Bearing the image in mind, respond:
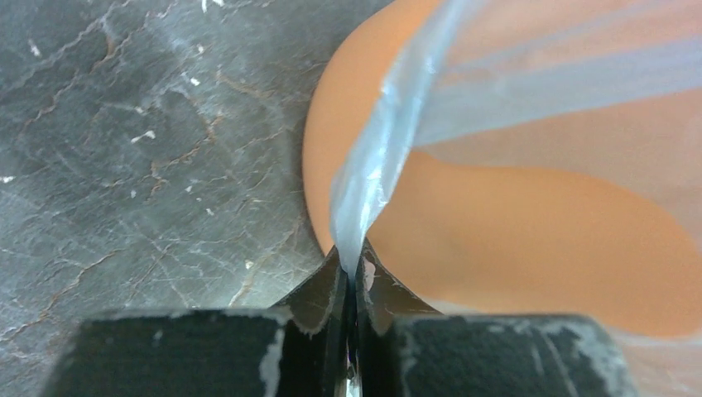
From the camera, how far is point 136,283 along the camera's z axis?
0.14 meters

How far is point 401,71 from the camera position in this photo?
16.4 centimetres

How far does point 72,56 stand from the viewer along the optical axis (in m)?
0.13

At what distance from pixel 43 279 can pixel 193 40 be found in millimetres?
112

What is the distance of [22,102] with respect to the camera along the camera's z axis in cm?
12.1

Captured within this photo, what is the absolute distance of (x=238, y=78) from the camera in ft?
0.57

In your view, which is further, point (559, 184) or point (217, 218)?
point (217, 218)

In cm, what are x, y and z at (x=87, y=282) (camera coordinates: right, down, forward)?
(-10.2, 3.1, 13.4)

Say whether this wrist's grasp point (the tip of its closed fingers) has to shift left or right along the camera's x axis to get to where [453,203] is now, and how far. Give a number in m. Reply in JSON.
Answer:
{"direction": "right", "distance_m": 0.041}

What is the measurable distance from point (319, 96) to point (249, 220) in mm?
75

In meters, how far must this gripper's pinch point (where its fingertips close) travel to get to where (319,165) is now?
0.05

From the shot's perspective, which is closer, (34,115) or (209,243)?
(34,115)

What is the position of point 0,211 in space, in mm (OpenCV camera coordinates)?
(-118, 4, 118)

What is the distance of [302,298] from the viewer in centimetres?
8.5

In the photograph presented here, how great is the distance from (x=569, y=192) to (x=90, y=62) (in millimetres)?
184

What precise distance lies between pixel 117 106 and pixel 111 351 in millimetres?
141

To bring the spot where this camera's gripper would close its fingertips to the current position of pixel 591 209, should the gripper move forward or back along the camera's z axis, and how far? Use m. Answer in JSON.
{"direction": "back", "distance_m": 0.026}

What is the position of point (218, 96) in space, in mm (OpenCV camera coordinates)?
(-65, -49, 168)

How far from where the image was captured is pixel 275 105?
189mm

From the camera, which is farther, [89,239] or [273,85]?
[273,85]

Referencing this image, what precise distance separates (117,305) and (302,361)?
136 mm

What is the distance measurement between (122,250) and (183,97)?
0.228ft

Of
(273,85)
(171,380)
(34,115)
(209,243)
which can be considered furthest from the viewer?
(273,85)

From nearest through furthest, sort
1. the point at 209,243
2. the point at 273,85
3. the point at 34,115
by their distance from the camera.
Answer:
the point at 34,115 < the point at 209,243 < the point at 273,85

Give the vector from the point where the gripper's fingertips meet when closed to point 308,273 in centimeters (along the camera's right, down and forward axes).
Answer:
(-2.6, 2.3, 5.5)

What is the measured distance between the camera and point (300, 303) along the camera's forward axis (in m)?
0.08

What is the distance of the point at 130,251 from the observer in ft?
0.47
